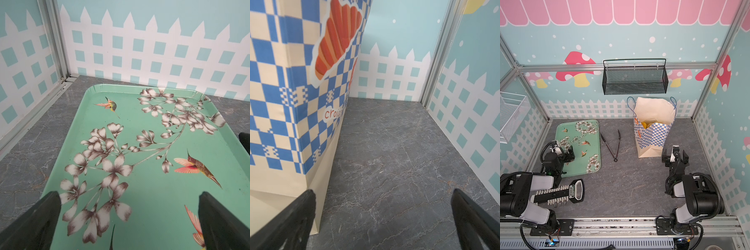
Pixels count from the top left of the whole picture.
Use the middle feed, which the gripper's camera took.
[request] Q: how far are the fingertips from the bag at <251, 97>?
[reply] 10.6 centimetres
